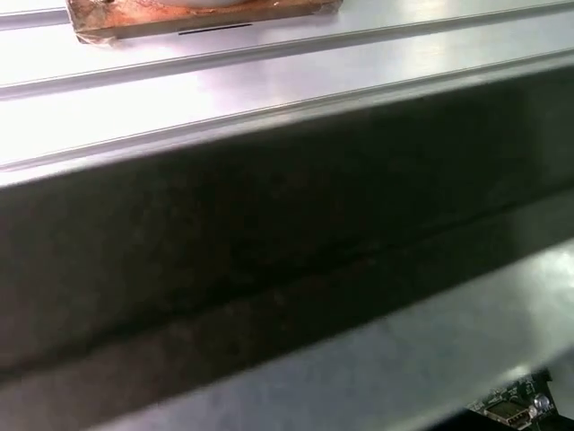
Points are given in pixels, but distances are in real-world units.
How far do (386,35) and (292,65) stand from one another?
0.071m

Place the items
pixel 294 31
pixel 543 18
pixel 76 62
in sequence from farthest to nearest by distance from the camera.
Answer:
1. pixel 543 18
2. pixel 294 31
3. pixel 76 62

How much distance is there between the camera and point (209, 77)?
20.2cm

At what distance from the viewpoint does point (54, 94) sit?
7.14 inches

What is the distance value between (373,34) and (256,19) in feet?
0.252

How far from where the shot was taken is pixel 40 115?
178 millimetres

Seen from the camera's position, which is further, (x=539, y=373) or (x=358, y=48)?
(x=358, y=48)

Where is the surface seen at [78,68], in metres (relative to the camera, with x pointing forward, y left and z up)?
(0.187, 0.110, 0.080)

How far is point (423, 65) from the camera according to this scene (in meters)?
0.234

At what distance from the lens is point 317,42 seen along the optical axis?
0.221 metres

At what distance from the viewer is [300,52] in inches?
8.53

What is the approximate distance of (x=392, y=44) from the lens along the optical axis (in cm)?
23.2

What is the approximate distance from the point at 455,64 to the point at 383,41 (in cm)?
5.3

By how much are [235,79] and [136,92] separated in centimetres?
5.5

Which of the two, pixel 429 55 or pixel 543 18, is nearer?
pixel 429 55

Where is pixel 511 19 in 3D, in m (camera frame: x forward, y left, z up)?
(0.261, -0.168, 0.148)

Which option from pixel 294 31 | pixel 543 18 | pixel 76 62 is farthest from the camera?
pixel 543 18

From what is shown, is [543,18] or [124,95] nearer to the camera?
[124,95]

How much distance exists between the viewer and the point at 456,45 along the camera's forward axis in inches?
9.59

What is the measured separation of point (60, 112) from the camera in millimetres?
180

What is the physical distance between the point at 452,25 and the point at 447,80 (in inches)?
1.75

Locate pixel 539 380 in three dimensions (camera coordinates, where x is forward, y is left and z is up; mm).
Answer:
(189, -137, -86)
